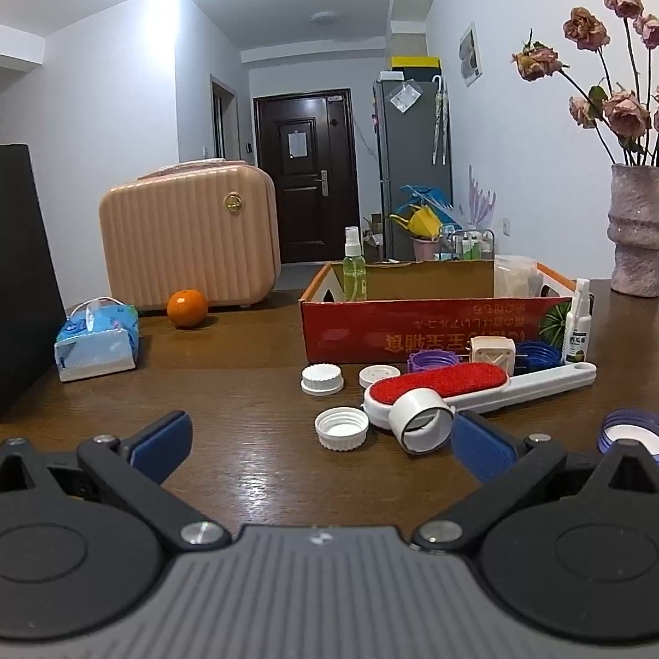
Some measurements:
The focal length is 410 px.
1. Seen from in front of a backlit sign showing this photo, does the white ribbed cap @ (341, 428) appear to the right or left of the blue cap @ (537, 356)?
left
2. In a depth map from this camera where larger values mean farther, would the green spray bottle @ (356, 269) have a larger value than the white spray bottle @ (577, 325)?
yes
